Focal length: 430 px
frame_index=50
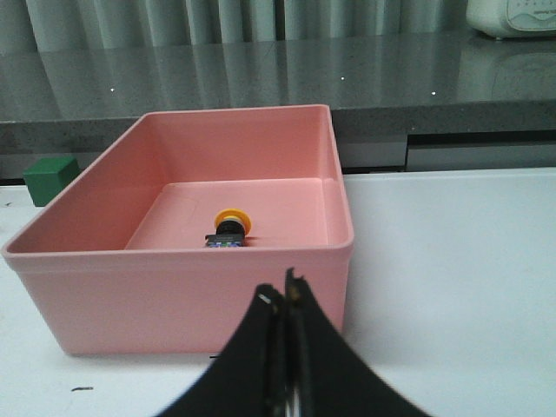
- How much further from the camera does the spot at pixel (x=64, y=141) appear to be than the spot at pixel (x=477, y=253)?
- It's 173 millimeters deeper.
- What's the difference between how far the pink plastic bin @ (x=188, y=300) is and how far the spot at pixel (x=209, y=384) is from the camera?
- Depth difference is 234 millimeters.
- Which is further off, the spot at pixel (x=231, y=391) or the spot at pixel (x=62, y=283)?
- The spot at pixel (x=62, y=283) is the more distant one.
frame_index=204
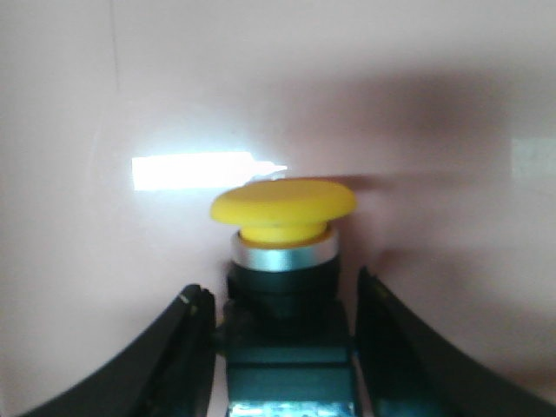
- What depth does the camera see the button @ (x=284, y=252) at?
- 101 millimeters, roughly.
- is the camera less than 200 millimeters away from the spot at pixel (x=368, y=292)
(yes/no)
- Yes.
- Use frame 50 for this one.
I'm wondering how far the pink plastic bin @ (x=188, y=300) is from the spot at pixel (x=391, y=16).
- Estimated: 1017 millimeters.
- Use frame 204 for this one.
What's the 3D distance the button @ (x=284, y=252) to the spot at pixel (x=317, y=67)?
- Roughly 61 millimeters.
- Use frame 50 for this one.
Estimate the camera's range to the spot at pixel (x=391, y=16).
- Roughly 1093 millimeters from the viewpoint.
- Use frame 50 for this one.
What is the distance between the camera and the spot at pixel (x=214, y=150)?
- Looks like 574 millimeters.
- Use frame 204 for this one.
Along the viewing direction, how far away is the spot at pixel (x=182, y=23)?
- I'd estimate 132 millimeters.
